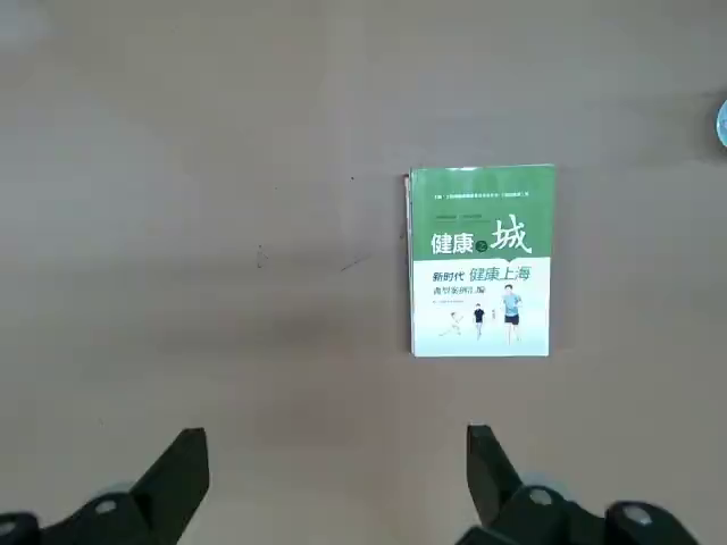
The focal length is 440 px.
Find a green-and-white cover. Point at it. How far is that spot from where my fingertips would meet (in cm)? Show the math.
Where the fingertips would meet: at (340, 428), depth: about 15.6 cm
Green-and-white cover: at (481, 221), depth: about 54.3 cm
Ahead = object depth - fingertip depth = 54.3 - 15.6 = 38.7 cm
Right of the fingertips: about 15.2 cm
Down from the fingertips: about -11.9 cm
Total distance = sqrt(ahead^2 + right^2 + down^2) = sqrt(38.7^2 + 15.2^2 + (-11.9)^2) = 43.2 cm
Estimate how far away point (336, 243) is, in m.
0.60
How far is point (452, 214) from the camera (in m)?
0.54
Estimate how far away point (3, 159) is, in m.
0.60
